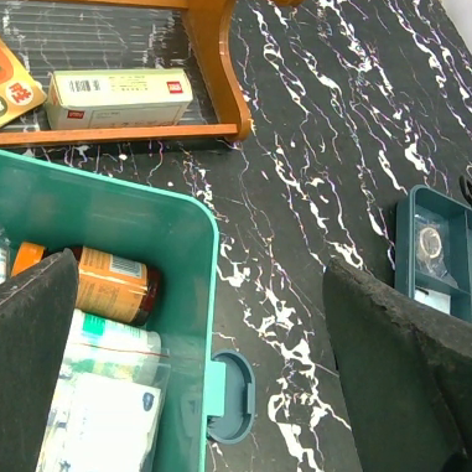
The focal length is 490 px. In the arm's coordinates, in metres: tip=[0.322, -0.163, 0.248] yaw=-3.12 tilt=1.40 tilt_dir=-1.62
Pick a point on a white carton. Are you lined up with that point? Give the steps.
White carton: pixel (141, 96)
Spot straight below the gripper: (94, 368)
Error right in the image ≈ 0.016 m
Error up in the image ≈ 0.218 m
Image right, in the arm's axes = (cos(yaw), sin(yaw)) = (cos(-3.12), sin(-3.12)) = (-1.000, -0.022)
Image up, in the arm's axes = (-sin(yaw), cos(yaw)) = (0.022, -1.000)
Move = error right * image right + error up * image up = 0.016 * (-1.000, -0.022) + 0.218 * (0.022, -1.000) = (-0.011, -0.218) m
Goal = tip + move = (0.322, -0.163) + (-0.011, -0.218) = (0.311, -0.381) m
Distance to move = sqrt((-0.011)^2 + (-0.218)^2) = 0.218 m
Lined up (within 0.02 m)? 0.218 >= 0.02, so no
